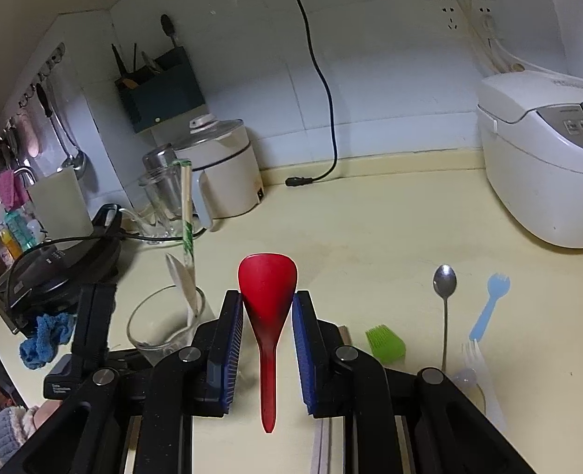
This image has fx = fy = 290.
[request] I'm trying to tell which is farther from the camera, the point at (84, 197) or the point at (255, 8).
[reply] The point at (84, 197)
[request] Tell me the distance between the point at (462, 202) and the point at (152, 219).
[reply] 629 millimeters
[request] how about the point at (123, 178), is it farther than 2000 millimeters from the camera
[reply] No
[request] How distant is the point at (255, 8) from the point at (123, 178)?
[reply] 533 millimeters
[request] Depth estimate for the point at (325, 309), please.
[reply] 335 millimeters
[request] Work out how far the point at (325, 309) is from the point at (89, 277).
[reply] 427 millimeters
[request] What is the distance between the camera and the point at (152, 219)?
[reply] 584 millimeters
